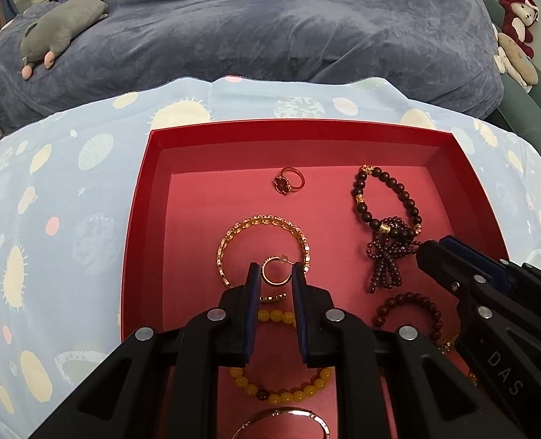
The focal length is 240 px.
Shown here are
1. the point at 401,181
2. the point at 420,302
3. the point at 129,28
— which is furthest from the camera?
the point at 129,28

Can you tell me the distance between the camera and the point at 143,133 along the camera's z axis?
0.198 m

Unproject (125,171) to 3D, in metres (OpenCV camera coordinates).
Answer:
(-0.127, -0.040, 0.178)

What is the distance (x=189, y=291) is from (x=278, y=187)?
96mm

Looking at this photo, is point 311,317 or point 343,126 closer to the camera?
point 311,317

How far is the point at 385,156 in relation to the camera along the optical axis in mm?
182

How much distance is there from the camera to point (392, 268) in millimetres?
144

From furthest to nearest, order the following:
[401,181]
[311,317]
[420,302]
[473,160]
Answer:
[473,160], [401,181], [420,302], [311,317]

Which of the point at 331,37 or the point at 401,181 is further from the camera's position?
the point at 331,37

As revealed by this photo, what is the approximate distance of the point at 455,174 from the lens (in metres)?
0.159

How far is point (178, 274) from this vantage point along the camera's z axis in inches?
5.70

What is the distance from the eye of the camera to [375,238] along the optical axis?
164 millimetres

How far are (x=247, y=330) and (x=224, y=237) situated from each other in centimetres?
8.1

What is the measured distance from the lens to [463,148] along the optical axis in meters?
0.226

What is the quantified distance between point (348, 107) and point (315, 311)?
22.4cm

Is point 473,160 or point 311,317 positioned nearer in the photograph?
point 311,317

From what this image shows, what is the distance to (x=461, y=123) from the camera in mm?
250

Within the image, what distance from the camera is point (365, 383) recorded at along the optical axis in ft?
0.161

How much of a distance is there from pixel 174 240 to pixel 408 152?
200 mm

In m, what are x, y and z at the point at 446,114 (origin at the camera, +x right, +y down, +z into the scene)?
(0.258, -0.151, 0.255)

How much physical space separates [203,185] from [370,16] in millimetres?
916

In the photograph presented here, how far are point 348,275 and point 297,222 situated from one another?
0.050 meters

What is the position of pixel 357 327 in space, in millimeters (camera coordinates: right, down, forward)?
(29, 37, 71)
